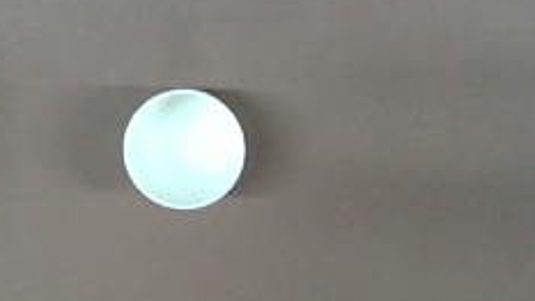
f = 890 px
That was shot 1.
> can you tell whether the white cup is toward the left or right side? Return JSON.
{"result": "left"}
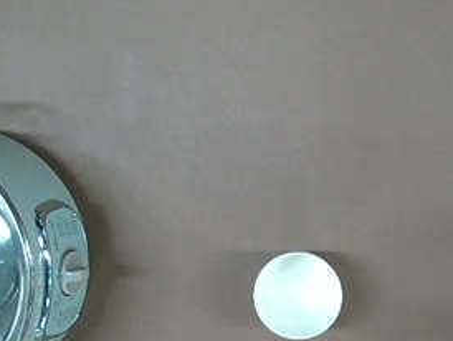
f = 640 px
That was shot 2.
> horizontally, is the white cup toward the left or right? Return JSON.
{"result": "right"}
